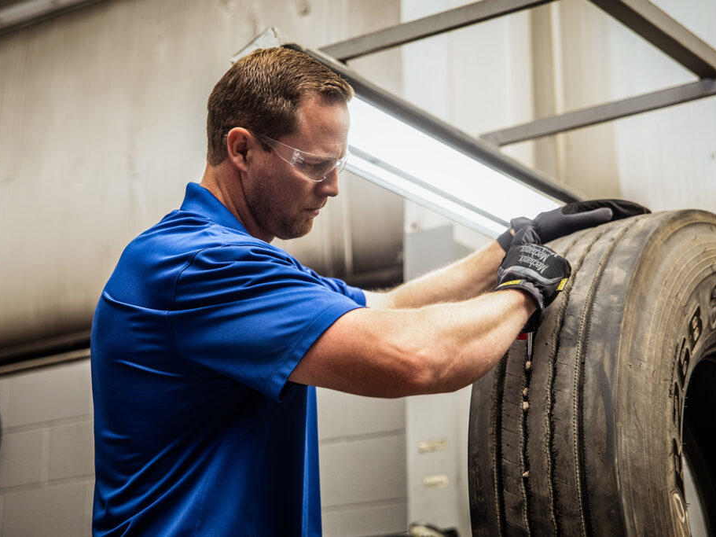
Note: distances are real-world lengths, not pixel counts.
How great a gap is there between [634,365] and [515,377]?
20 centimetres

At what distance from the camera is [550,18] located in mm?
3336

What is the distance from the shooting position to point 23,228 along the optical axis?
437 centimetres

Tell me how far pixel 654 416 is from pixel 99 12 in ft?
13.5

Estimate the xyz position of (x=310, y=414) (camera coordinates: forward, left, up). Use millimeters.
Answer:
(1591, 93, -288)

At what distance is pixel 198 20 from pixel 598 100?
2.13m

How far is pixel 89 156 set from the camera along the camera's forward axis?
4.27m

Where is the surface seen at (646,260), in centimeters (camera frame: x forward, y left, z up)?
(144, -52, 1)

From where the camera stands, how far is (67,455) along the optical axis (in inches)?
152

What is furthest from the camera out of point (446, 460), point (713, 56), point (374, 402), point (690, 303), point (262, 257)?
point (374, 402)

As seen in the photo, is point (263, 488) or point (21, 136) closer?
point (263, 488)

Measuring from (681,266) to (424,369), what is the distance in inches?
24.5

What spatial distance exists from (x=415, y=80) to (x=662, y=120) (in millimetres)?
940

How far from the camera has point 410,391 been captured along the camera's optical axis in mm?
1218

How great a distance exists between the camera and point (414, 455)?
272 centimetres

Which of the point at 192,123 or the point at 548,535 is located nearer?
the point at 548,535

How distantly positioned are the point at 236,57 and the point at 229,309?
0.66 metres

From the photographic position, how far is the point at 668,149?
292 centimetres

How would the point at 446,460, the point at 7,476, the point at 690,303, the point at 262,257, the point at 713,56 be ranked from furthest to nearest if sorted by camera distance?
the point at 7,476 > the point at 446,460 > the point at 713,56 > the point at 690,303 > the point at 262,257

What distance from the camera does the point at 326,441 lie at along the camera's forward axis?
327 centimetres

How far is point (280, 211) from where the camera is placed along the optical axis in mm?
1585

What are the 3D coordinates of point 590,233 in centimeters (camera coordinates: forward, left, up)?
(157, -46, 7)

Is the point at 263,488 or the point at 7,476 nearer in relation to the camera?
the point at 263,488
